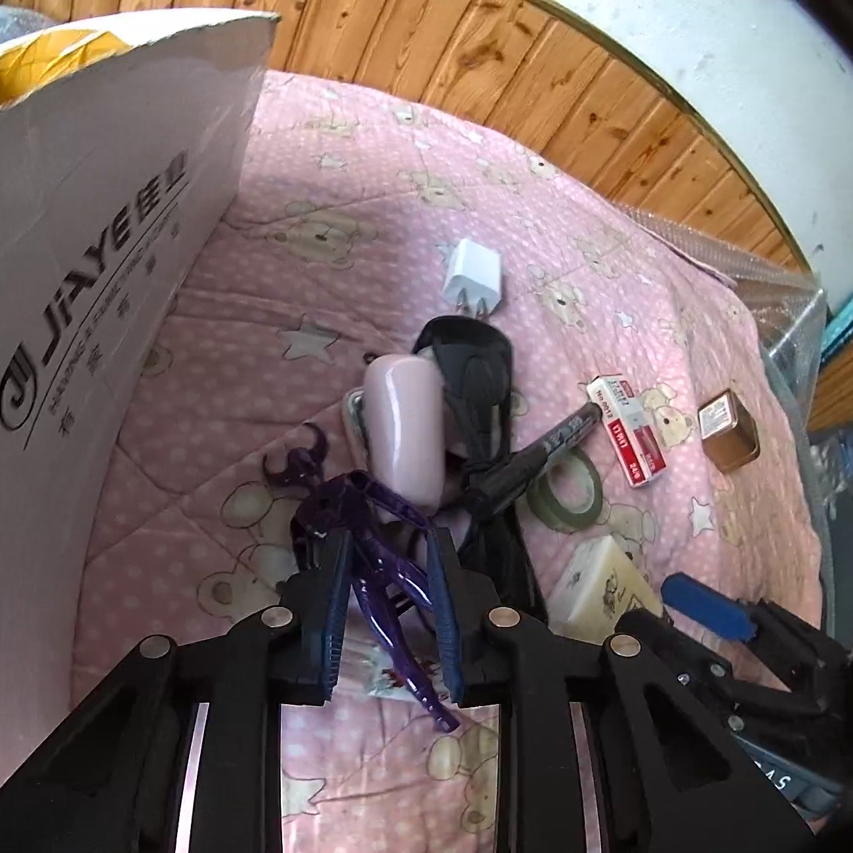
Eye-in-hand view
Does the pink case @ (404, 427) span less than 10 mm in width? Write 1 for yes and 0 for no.
0
Keeping the cardboard box @ (42, 367) where it is, which way must the pink case @ (404, 427) be moved to reach it, right or left?
left
i need to know: does the cardboard box @ (42, 367) go farther from the camera or closer to the camera when it's moved to the pink case @ (404, 427)?
farther
